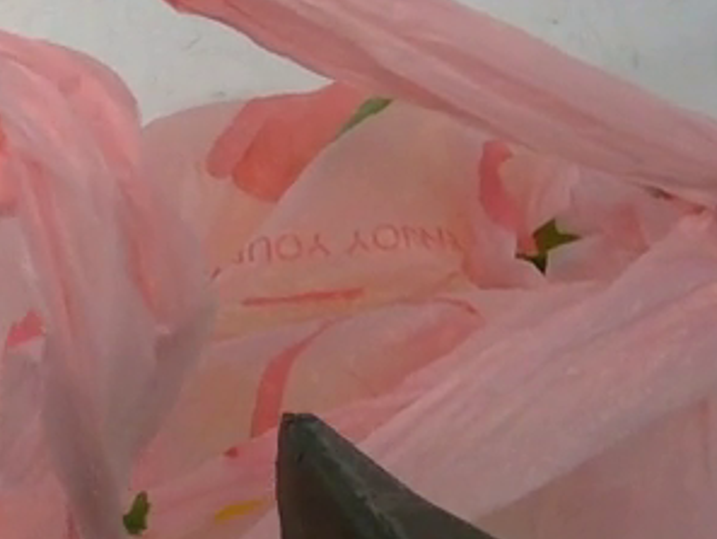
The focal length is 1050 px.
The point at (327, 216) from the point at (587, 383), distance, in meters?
about 0.105 meters

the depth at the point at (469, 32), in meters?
about 0.220 meters

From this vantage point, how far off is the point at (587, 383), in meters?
about 0.230 meters

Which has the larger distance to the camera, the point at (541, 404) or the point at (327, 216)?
the point at (327, 216)

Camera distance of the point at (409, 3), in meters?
about 0.218 meters

